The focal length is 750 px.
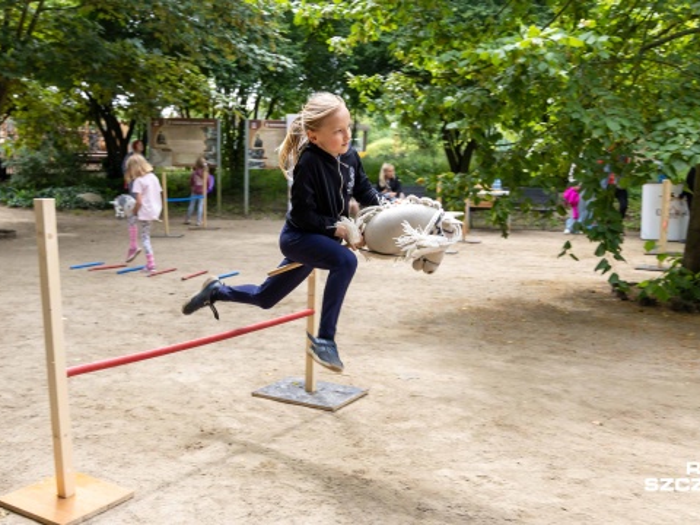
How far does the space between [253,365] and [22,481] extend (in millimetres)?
2463

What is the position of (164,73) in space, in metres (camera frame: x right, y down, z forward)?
(-3.62, -3.67, 14.44)

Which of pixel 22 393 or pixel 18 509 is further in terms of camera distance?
pixel 22 393

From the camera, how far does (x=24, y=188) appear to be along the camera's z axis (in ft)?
74.8

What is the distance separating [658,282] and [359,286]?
3534 millimetres

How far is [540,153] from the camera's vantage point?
313 inches

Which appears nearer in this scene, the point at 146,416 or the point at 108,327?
the point at 146,416

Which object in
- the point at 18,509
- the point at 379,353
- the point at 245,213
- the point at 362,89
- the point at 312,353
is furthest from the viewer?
the point at 245,213

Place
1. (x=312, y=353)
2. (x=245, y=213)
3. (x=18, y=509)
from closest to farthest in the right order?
(x=18, y=509) < (x=312, y=353) < (x=245, y=213)

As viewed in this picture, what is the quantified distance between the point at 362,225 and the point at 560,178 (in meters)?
4.46

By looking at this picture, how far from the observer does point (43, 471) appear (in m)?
3.83

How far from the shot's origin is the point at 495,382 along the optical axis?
5.71 meters

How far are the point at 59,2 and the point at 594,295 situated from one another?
39.0ft

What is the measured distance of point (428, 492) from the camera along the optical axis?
3.70m

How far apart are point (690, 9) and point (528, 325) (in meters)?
3.51

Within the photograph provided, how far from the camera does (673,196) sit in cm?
1475

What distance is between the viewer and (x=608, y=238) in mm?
7683

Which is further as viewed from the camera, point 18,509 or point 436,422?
point 436,422

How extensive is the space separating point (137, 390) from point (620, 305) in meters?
5.92

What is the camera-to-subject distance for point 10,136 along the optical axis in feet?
78.4

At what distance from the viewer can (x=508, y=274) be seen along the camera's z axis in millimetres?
11013

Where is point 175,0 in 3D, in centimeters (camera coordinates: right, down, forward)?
(-292, -438, 1244)

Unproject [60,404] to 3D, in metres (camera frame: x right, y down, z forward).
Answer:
(-1.32, 0.65, 3.36)
